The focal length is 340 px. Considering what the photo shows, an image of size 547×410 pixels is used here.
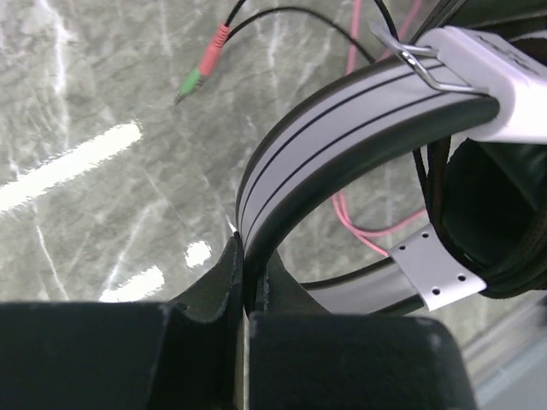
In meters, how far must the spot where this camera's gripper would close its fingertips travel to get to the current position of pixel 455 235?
0.103

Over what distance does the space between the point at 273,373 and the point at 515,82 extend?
9.3cm

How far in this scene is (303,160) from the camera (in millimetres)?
98

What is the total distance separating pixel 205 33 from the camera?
24.6cm

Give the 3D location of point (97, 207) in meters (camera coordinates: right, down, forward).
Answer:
(-0.130, 0.000, 0.247)

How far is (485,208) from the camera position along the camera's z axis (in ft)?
0.501

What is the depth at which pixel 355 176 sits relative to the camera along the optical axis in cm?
8.9

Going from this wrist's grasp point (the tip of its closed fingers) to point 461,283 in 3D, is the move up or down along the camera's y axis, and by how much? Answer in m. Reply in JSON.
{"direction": "down", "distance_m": 0.024}

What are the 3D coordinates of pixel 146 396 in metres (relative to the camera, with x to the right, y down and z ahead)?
(-0.011, 0.017, 0.030)

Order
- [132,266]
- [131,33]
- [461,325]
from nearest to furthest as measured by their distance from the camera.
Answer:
[131,33] → [132,266] → [461,325]

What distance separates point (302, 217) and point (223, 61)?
0.200 meters

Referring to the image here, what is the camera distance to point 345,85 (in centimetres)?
10.2

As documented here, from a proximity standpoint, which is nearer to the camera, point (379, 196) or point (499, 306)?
point (379, 196)

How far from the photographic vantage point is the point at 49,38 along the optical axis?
0.721 feet

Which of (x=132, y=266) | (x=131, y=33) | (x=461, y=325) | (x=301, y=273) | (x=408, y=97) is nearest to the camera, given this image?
(x=408, y=97)

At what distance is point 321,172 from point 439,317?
0.349m

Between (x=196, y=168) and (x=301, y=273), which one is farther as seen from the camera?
(x=301, y=273)

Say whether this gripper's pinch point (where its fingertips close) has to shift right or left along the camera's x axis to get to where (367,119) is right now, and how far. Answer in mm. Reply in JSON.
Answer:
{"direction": "right", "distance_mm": 32}

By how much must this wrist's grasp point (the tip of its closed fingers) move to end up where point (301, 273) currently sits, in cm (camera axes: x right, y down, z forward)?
(3.2, 4.3, 15.7)

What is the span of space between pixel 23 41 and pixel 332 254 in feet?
0.929

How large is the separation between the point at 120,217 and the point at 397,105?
22.3cm

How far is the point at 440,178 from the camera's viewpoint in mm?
153

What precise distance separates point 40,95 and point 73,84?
0.022 meters

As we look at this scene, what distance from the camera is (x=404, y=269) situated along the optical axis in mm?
195

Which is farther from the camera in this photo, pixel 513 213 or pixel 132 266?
pixel 132 266

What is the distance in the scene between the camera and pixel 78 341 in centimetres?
3.3

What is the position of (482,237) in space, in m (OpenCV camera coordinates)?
(0.102, 0.014, 0.160)
